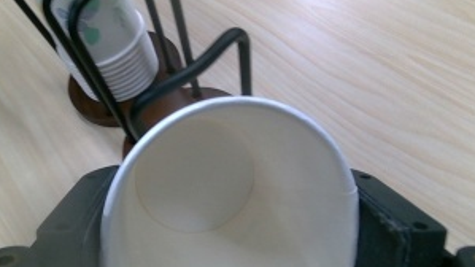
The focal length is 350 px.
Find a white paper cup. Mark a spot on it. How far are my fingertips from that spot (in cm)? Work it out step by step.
Where the fingertips would meet: at (221, 188), depth ≈ 11.2 cm
White paper cup: at (229, 220), depth ≈ 15.5 cm
Ahead = object depth − fingertip depth = 15.5 − 11.2 = 4.3 cm
Right of the fingertips ≈ 0.7 cm
Down from the fingertips ≈ 1.7 cm
Total distance = √(ahead² + right² + down²) = √(4.3² + 0.7² + 1.7²) = 4.7 cm
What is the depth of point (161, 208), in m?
0.149
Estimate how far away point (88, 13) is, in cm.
22.6
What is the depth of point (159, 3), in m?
0.368
